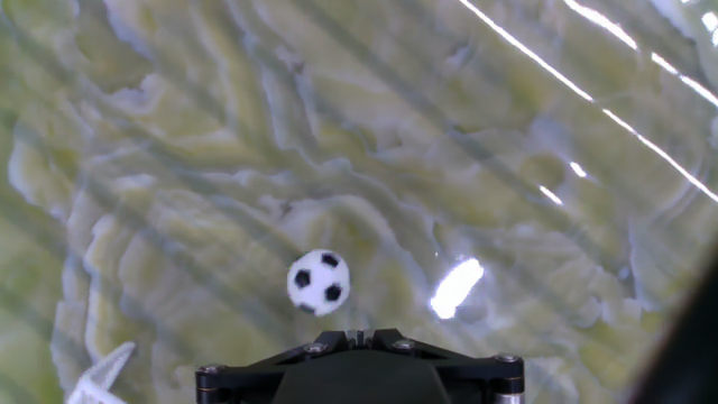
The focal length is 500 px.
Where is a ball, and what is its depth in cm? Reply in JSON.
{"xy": [318, 278], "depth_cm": 29.2}
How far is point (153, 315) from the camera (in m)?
0.30
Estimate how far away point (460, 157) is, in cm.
30.2
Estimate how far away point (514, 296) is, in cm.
30.7
